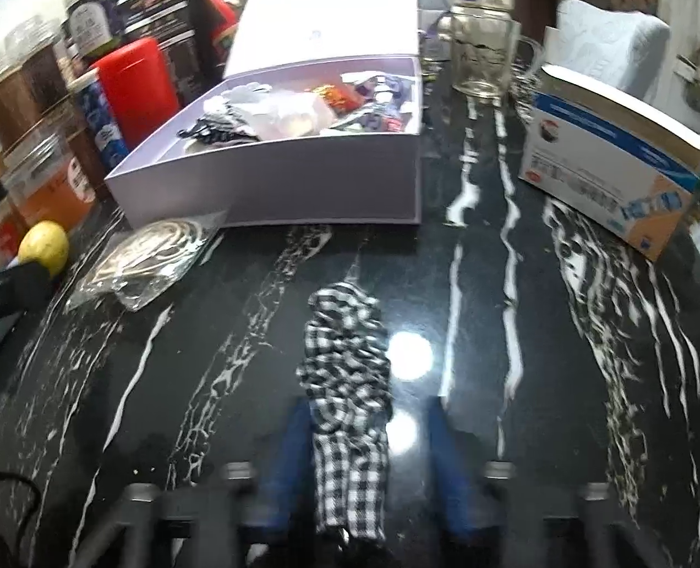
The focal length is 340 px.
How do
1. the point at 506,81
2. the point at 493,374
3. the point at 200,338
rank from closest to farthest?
the point at 493,374 → the point at 200,338 → the point at 506,81

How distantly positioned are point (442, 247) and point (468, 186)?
0.07 meters

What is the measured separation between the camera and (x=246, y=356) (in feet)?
0.50

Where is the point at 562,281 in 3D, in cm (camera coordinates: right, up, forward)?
(11.5, 0.4, 15.8)

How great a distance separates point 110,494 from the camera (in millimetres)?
108

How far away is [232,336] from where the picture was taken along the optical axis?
0.525 feet

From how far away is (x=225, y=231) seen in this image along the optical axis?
0.22 m

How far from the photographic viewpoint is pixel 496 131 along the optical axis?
0.28 meters

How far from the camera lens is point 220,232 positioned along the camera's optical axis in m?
0.22

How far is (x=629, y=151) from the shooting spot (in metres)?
0.14

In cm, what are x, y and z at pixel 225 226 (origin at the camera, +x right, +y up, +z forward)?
(-8.6, 4.0, 22.1)

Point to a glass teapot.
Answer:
(481,34)

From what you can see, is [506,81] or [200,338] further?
[506,81]

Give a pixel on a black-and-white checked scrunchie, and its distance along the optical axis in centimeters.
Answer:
(346, 380), 11.1 centimeters

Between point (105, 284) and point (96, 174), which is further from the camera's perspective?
point (96, 174)

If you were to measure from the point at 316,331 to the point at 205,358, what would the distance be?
2.72 inches

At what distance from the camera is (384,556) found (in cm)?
8.9

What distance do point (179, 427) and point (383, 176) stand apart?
162 millimetres

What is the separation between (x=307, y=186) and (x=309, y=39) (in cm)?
26.2

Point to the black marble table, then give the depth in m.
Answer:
(569, 380), 0.122 m

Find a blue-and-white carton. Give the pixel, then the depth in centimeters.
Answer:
[613, 160], 15.2 centimeters
